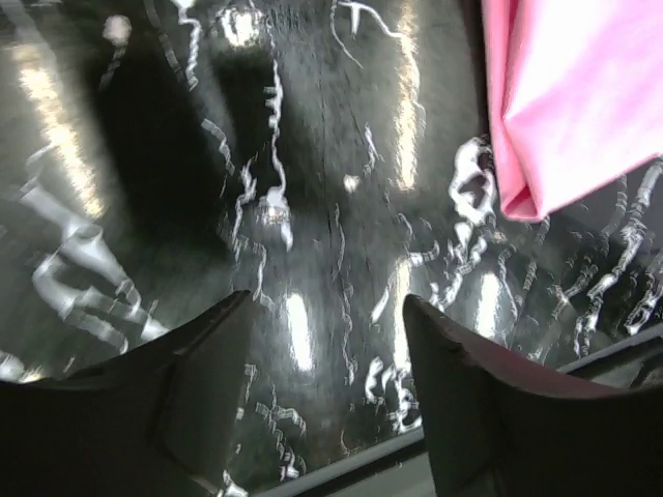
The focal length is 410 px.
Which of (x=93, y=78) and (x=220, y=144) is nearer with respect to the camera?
(x=93, y=78)

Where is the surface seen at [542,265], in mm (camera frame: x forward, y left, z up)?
(239, -125, -8)

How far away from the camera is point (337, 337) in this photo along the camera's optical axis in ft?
0.67

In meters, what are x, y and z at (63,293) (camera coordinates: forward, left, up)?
(0.141, 0.095, -0.015)

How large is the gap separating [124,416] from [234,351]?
6.5 cm

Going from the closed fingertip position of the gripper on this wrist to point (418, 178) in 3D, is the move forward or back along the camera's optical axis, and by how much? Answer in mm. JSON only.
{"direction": "forward", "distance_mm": 23}

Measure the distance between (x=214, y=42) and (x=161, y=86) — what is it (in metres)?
0.02

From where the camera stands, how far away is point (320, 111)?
142 mm

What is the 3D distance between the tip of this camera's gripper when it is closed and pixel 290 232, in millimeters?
34

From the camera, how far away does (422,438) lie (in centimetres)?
29.7

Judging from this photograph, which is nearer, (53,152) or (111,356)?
(53,152)

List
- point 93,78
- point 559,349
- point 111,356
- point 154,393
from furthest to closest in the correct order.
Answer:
1. point 559,349
2. point 111,356
3. point 93,78
4. point 154,393

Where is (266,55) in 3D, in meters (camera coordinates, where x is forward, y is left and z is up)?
(0.126, 0.021, 0.062)

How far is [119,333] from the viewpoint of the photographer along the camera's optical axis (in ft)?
0.52

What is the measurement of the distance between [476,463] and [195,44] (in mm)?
130

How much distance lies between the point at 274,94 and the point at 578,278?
0.23 meters

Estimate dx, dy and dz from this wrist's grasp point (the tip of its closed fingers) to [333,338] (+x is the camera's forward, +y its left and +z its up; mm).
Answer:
(55, -2, -24)

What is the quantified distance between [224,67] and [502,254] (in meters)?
0.17

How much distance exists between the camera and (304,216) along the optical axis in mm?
161

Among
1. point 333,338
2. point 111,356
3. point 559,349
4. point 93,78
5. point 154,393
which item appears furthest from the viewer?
point 559,349

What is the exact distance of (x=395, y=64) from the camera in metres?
0.14

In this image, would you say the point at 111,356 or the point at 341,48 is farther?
the point at 111,356

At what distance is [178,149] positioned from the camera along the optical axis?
0.13m

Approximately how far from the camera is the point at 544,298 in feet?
0.85

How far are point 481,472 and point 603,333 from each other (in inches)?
12.03

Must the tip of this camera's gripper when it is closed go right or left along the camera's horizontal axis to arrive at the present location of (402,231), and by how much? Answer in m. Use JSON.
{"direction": "right", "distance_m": 0.033}

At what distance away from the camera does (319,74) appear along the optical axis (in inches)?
5.30
